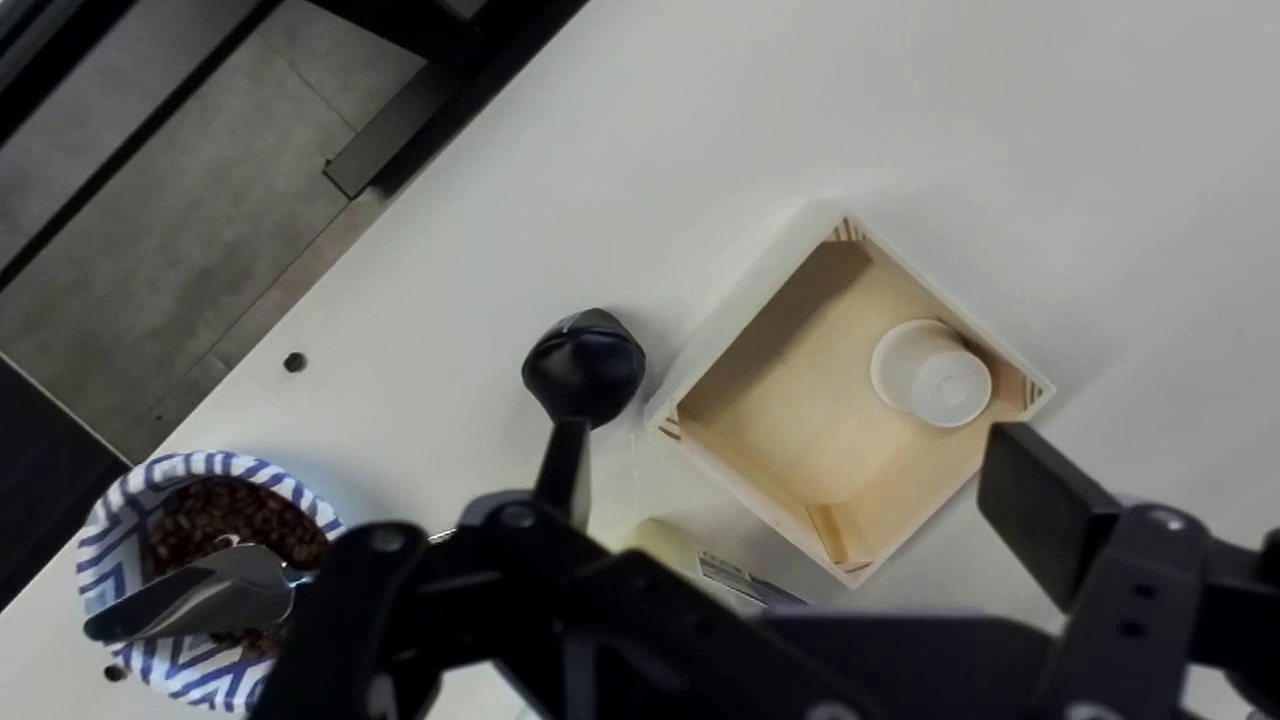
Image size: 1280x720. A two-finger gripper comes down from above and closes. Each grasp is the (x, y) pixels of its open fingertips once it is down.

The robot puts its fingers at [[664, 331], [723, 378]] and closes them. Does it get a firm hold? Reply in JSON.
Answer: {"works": true}

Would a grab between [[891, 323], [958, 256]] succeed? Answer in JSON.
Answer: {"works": true}

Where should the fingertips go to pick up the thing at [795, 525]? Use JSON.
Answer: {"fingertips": [[720, 256], [774, 337]]}

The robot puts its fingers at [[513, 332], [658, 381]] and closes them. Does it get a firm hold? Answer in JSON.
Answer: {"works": false, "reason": "blocked"}

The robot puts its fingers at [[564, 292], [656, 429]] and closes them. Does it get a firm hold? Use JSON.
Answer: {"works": false, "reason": "blocked"}

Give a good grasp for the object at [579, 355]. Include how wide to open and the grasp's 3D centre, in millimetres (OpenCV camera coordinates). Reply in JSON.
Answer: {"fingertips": [[570, 413], [602, 299]], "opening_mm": 62, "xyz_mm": [-30, -3, 372]}

